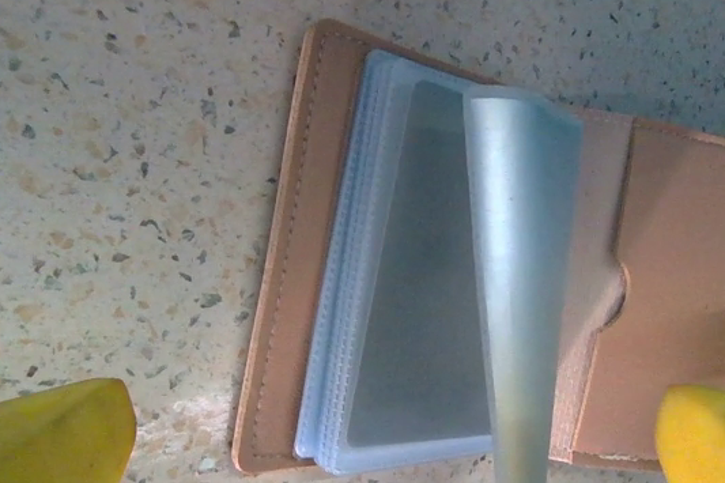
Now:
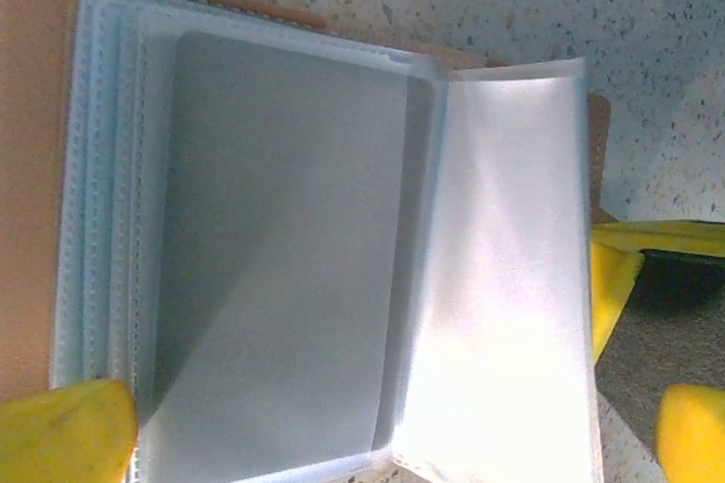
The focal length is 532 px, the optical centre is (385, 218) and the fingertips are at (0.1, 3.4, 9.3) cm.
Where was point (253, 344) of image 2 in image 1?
[436, 328]
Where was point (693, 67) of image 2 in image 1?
out of view
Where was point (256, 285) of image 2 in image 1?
[442, 279]
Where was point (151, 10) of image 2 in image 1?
[401, 68]
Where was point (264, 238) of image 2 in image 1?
[449, 242]
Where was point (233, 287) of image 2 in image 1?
[428, 280]
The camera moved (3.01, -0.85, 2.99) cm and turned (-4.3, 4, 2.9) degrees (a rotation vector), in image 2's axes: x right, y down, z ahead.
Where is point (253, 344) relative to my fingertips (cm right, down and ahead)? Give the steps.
Same point in image 1: (436, 328)
Lens distortion: small
With the camera's turn undone = (436, 328) rotated by (4.3, -4, -2.9) degrees = (403, 285)
Parallax in x = 403 - 253 = 150 px
Pixels from centre = 403 - 385 = 18 px
Depth = (focal length · move right - pixels from centre · move ahead) / parallax = (532 · 3.01 - 18 · 2.99) / 150 = (1601.32 - 53.82) / 150 = 1547.5 / 150 = 10.3 cm
Right of the camera = (x - centre x) · depth / focal length = (253 - 385) · 10.3 / 532 = -2.6 cm
Down from the camera = (y - centre y) · depth / focal length = (344 - 218) · 10.3 / 532 = 2.4 cm
From the fingertips = (right, down, depth) - fingertips = (-2.6, 2.4, 10.3) - (0.1, 3.4, 9.3) = (-2.7, -1.0, 1.0) cm
Would closing now pinch that exact spot? maybe
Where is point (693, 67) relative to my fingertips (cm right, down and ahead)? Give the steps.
Same point in image 1: out of view, so can't triangulate
Depth ≈ 19.2 cm
Right of the camera ≈ 11.3 cm
Down from the camera ≈ -5.5 cm
From the fingertips = (right, down, depth) - fingertips = (11.3, -5.5, 19.2) - (0.1, 3.4, 9.3) = (11.2, -8.9, 9.9) cm
Would closing now pinch that exact spot? no
